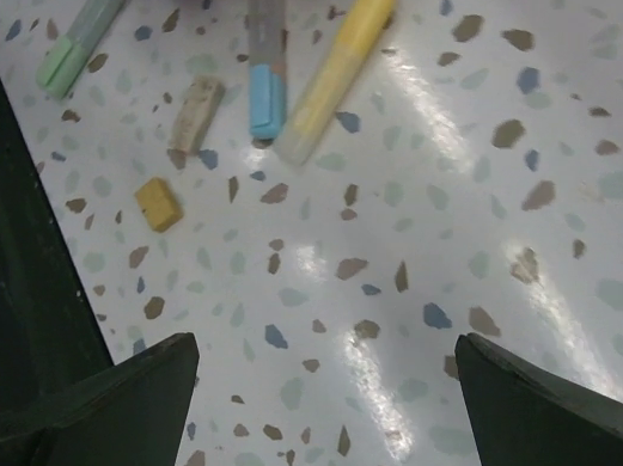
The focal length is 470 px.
1. If this image were shown on a transparent display and viewed from its front, is the small tan cube at <160, 209> to the left or right of the yellow marker at <365, 20>?
Left.
2. To bring the yellow marker at <365, 20> toward the small tan cube at <160, 209>, should the gripper drag it rightward in the image?
No.
3. If the robot must leave behind whichever item appears nearer the top of the photo, which of the small tan cube at <160, 209> or the blue cap at <267, 86> does it take?
The small tan cube.
